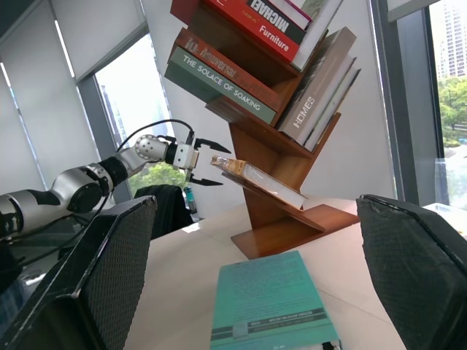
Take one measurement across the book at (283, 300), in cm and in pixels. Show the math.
Real span ≈ 15.2 cm
Edge pixels: (215, 300), (321, 300)
Span in pixels = 321 − 215 = 106 px
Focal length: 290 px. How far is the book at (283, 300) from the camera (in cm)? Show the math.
Distance = focal length × real span / span in pixels = 290 × 15.2 / 106 = 41.6 cm
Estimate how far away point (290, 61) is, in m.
0.515
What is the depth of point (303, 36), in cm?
51.4
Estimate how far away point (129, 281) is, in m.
0.076
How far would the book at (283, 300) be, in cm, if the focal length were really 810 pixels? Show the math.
Distance = focal length × real span / span in pixels = 810 × 15.2 / 106 = 116.2 cm
